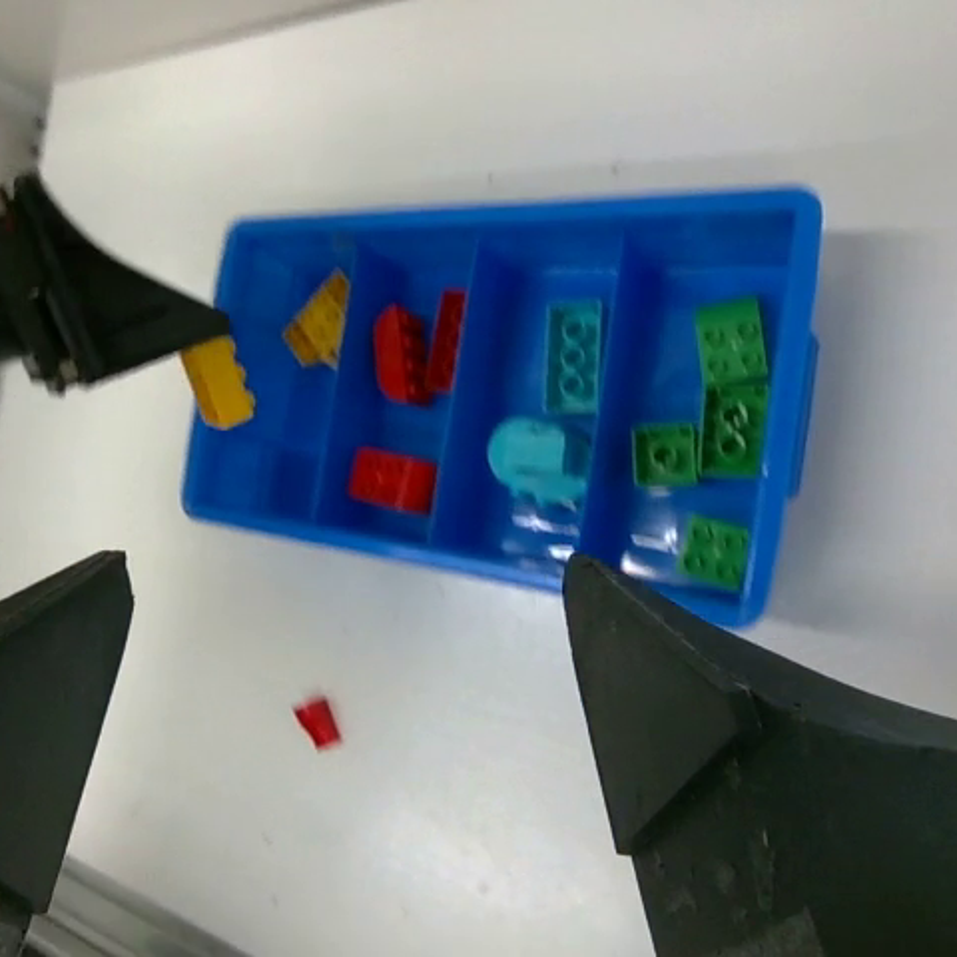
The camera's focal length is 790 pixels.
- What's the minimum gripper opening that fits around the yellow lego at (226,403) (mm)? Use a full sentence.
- The true width of the yellow lego at (226,403) is 29 mm.
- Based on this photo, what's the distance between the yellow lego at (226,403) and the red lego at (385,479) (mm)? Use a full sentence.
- The direct distance between the yellow lego at (226,403) and the red lego at (385,479) works out to 111 mm.
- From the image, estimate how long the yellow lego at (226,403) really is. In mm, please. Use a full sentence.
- The maximum extent of the yellow lego at (226,403) is roughly 45 mm.
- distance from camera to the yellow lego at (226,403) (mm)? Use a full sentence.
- The yellow lego at (226,403) has a depth from the camera of 422 mm.
